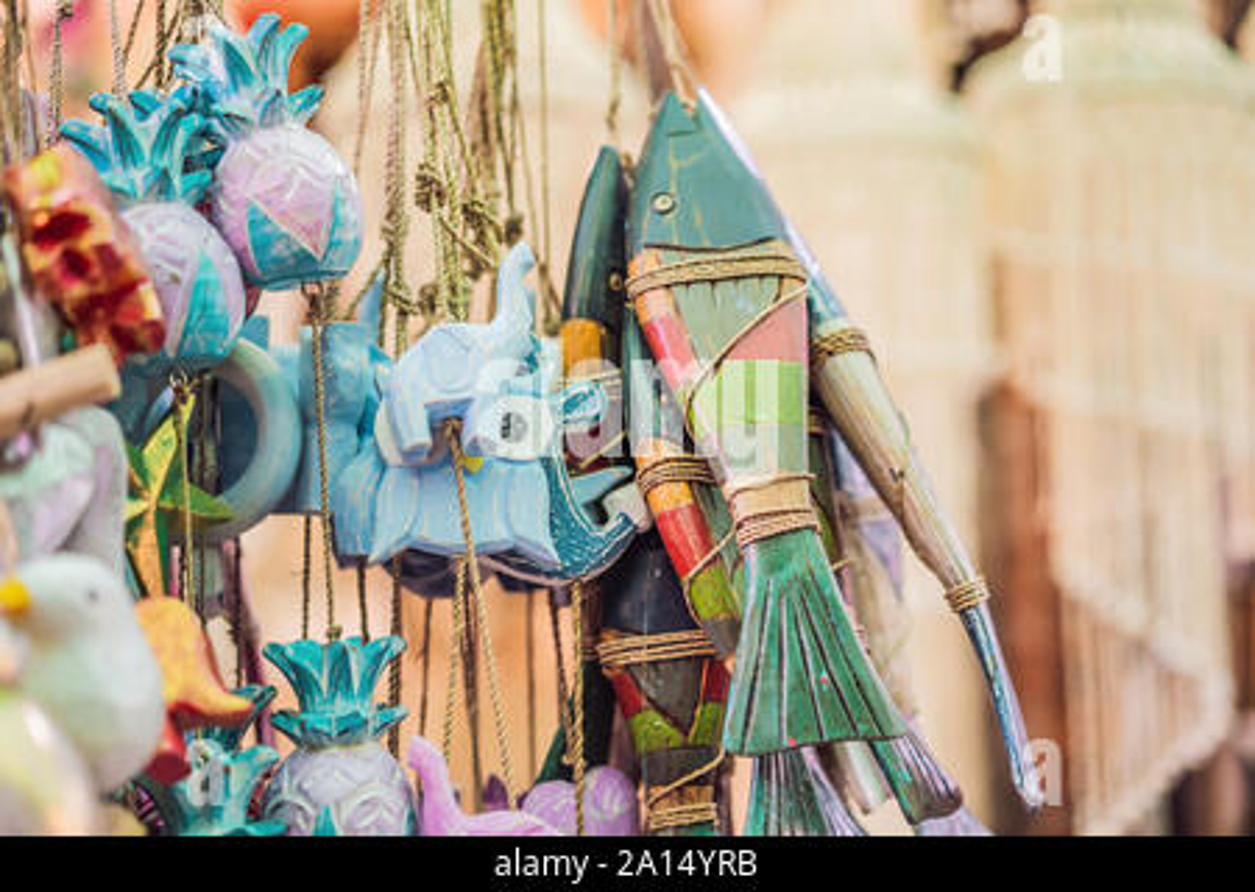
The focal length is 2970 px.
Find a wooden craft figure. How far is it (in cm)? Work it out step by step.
Pixel: (891, 461)
Edge pixels: (701, 93), (1041, 801)
Size in pixels = √((1041 − 701)² + (801 − 93)²) = 785 px
True size ≈ 25.0 cm
Depth = focal length × true size ÷ size in pixels = 2970 × 25.0 ÷ 785 = 94.6 cm
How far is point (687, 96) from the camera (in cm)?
100.0
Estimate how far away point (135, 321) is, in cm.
78.3
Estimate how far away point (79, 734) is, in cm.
73.3
